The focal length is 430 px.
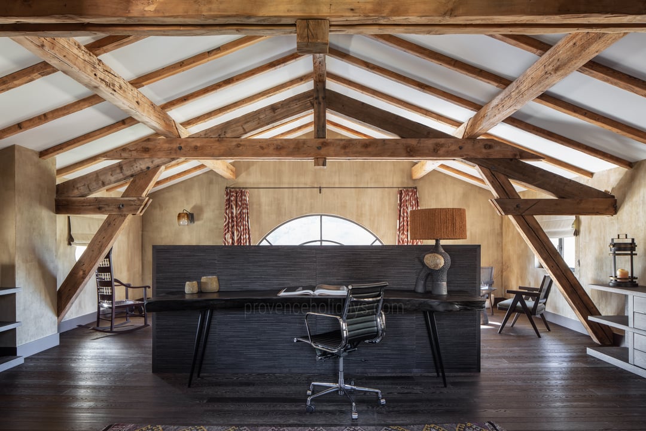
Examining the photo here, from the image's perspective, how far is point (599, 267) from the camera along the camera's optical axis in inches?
224

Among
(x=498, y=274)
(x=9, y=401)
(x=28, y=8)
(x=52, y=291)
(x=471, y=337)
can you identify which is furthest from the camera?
(x=498, y=274)

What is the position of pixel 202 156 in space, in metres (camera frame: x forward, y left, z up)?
(5.46, 1.54, 0.75)

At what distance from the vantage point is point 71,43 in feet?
10.5

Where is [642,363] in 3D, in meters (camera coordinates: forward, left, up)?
(4.05, -3.03, -1.40)

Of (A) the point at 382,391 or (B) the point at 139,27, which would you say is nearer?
(B) the point at 139,27

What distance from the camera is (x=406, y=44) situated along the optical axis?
428 cm

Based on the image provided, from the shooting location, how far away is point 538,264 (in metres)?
7.32

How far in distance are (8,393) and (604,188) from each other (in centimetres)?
688

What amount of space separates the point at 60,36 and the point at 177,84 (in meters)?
2.29

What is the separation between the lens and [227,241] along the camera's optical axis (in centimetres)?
852

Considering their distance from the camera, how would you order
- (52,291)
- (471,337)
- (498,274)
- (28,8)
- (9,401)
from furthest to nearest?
1. (498,274)
2. (52,291)
3. (471,337)
4. (9,401)
5. (28,8)

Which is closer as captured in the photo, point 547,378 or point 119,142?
point 547,378

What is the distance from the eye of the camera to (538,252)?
17.3ft

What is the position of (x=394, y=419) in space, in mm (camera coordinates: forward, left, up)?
(2996, -501, -1431)

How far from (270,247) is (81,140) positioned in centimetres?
285

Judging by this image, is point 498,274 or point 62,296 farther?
point 498,274

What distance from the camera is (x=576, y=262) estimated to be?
20.7 ft

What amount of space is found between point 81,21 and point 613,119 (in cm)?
472

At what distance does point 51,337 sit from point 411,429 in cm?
453

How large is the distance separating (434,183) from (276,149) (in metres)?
4.33

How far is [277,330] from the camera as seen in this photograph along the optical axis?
410 cm

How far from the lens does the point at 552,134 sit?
16.8 ft
